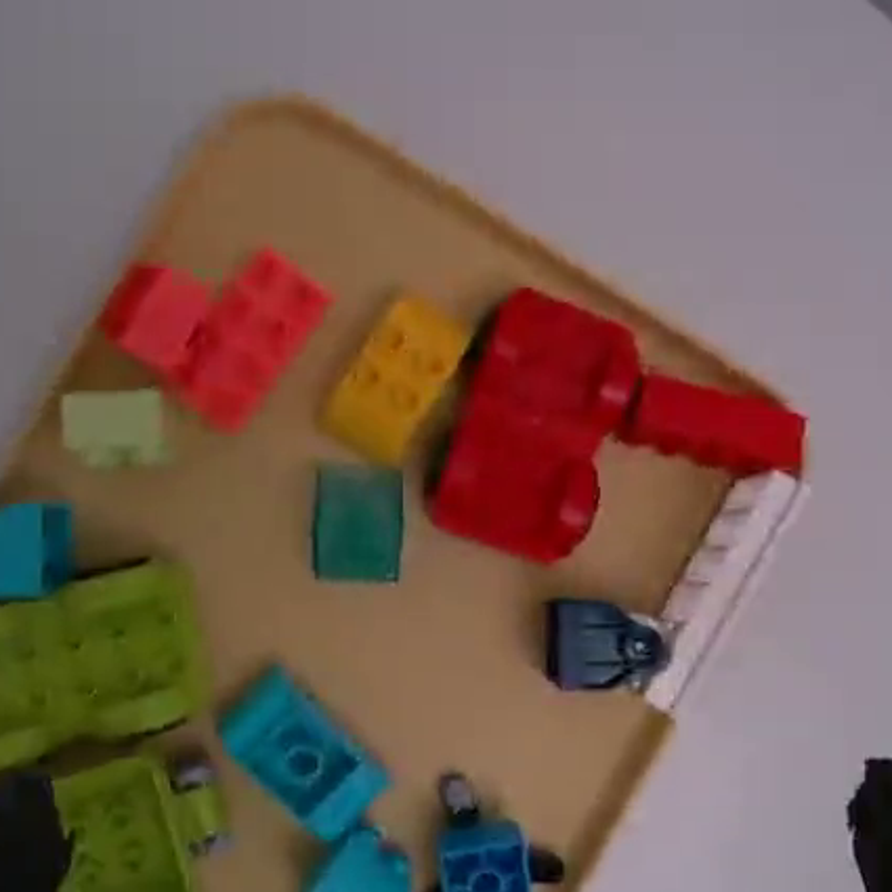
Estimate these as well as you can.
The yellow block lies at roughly 303 mm from the camera.
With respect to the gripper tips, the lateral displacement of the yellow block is 18 mm to the left.
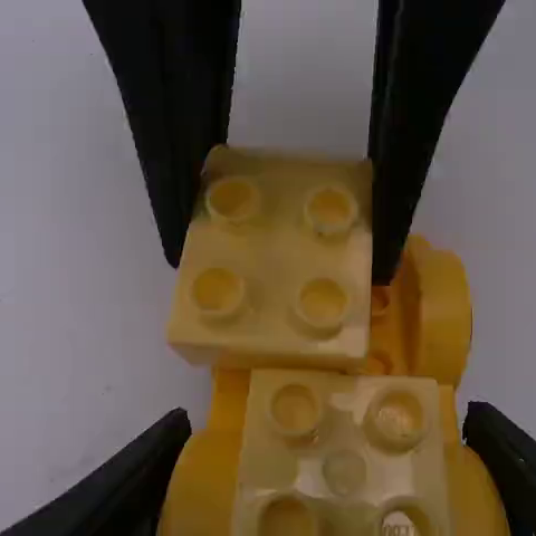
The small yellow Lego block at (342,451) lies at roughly 66 mm from the camera.
